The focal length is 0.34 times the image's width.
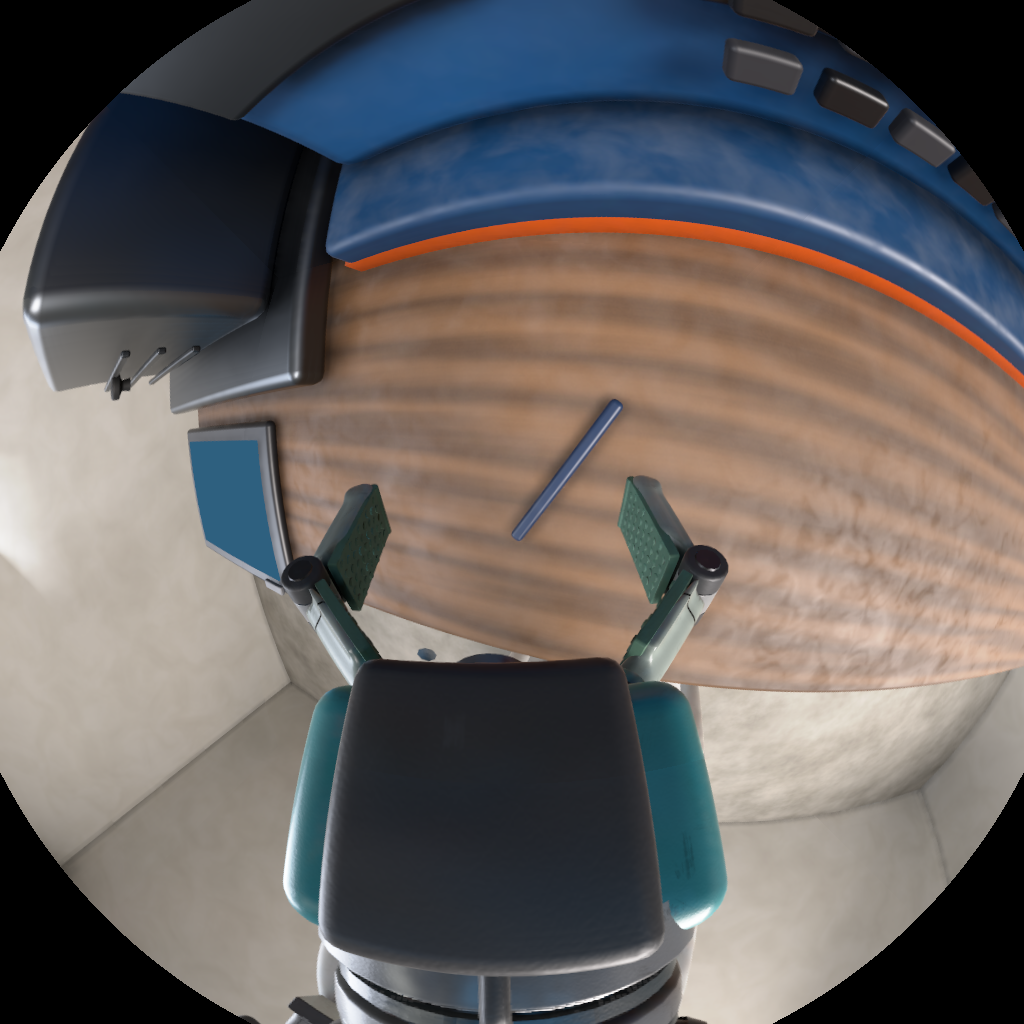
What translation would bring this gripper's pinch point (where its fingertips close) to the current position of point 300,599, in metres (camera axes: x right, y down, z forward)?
(-0.059, 0.030, -0.049)

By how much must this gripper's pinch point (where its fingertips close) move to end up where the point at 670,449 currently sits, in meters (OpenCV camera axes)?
(0.120, -0.042, 0.096)

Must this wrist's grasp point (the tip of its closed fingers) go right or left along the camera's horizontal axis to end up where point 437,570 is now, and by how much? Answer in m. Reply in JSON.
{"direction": "left", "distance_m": 0.071}

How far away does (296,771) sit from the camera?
5.462 ft

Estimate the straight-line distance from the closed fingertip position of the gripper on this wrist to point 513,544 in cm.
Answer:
16.6

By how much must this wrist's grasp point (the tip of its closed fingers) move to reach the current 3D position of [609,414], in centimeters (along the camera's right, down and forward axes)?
(7.3, -6.6, 9.8)

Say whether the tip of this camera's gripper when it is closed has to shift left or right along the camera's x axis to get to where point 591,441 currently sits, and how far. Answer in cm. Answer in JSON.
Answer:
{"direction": "right", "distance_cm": 6.2}

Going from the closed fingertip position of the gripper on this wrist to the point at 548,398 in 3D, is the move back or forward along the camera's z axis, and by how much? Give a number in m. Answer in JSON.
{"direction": "forward", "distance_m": 0.117}

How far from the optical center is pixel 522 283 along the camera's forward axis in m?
0.232

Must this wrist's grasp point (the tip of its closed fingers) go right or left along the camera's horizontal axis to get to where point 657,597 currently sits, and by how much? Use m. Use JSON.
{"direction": "right", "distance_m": 0.052}

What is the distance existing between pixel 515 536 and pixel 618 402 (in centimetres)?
13.5

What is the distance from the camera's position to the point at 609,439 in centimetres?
24.7

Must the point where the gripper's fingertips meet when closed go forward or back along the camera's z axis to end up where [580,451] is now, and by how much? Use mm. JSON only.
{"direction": "forward", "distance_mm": 113}

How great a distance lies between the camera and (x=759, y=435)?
0.205 meters

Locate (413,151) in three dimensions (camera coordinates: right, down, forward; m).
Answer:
(-0.080, -0.294, 0.163)

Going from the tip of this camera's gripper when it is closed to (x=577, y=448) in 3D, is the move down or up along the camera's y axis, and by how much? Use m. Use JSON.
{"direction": "up", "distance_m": 0.043}

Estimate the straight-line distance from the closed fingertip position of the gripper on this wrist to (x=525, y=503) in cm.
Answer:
14.9

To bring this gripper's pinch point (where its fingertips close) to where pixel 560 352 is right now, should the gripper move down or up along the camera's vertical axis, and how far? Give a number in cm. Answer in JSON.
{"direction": "up", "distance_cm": 11.6}
